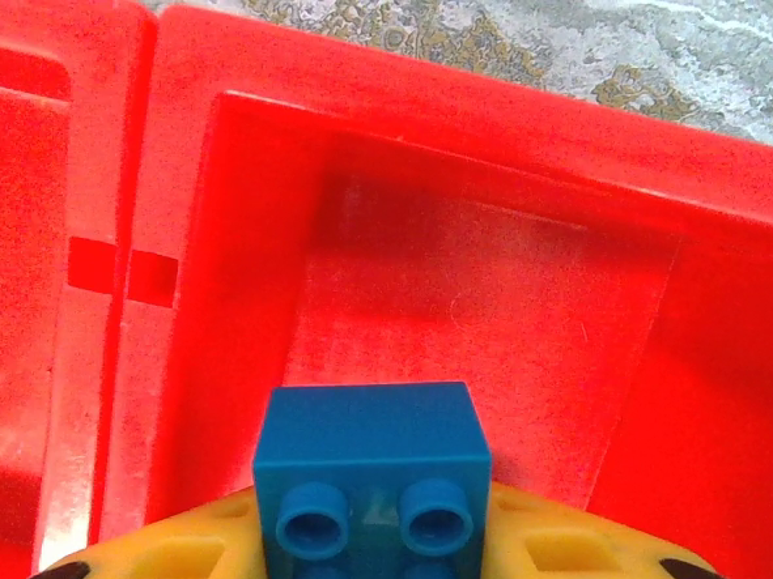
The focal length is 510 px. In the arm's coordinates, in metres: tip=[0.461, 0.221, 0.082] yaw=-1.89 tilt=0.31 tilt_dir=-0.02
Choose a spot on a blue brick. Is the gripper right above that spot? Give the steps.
Blue brick: at (373, 473)
Going straight down, the gripper lands at: (373, 507)
Error right in the image ≈ 0.003 m
Error up in the image ≈ 0.017 m
Image right, in the arm's axes = (cos(yaw), sin(yaw)) = (cos(-1.89), sin(-1.89)) = (-0.314, -0.949)
Image up, in the arm's axes = (-sin(yaw), cos(yaw)) = (0.949, -0.314)
Move = error right × image right + error up × image up = 0.003 × (-0.314, -0.949) + 0.017 × (0.949, -0.314) = (0.015, -0.008) m
New position = tip + move = (0.461, 0.221) + (0.015, -0.008) = (0.476, 0.213) m
Length of the move = √(0.015² + (-0.008)²) = 0.017 m
Lined up (within 0.02 m)? 0.017 < 0.02, so yes
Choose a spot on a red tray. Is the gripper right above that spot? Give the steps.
Red tray: at (359, 215)
Going straight down, the gripper lands at: (373, 507)
Error right in the image ≈ -0.007 m
Error up in the image ≈ 0.054 m
Image right, in the arm's axes = (cos(yaw), sin(yaw)) = (cos(-1.89), sin(-1.89)) = (-0.314, -0.949)
Image up, in the arm's axes = (-sin(yaw), cos(yaw)) = (0.949, -0.314)
Move = error right × image right + error up × image up = -0.007 × (-0.314, -0.949) + 0.054 × (0.949, -0.314) = (0.053, -0.010) m
New position = tip + move = (0.461, 0.221) + (0.053, -0.010) = (0.514, 0.211) m
Length of the move = √(0.053² + (-0.010)²) = 0.054 m
Lined up (within 0.02 m)? 0.054 ≥ 0.02, so no
